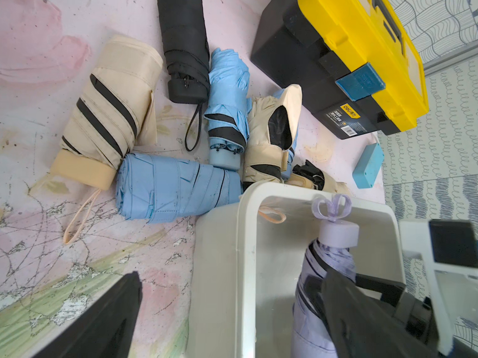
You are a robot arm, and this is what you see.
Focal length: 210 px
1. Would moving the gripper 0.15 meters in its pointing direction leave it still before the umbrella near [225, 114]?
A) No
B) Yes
B
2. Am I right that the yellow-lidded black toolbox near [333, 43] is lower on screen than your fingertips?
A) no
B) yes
A
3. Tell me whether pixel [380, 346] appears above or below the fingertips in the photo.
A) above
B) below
B
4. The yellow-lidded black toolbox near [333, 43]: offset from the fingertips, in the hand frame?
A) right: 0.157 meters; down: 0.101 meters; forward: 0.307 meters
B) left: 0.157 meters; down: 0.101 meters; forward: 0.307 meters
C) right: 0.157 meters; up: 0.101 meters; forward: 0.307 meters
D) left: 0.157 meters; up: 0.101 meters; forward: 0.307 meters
C
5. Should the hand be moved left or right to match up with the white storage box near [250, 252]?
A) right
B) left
A
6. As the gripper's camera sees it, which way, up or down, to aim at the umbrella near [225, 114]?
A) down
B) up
B
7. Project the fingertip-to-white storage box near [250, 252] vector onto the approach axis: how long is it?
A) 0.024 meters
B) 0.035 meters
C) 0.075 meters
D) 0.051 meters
D
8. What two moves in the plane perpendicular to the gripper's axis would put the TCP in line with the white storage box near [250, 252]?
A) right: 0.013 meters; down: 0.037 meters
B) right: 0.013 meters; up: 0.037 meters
A
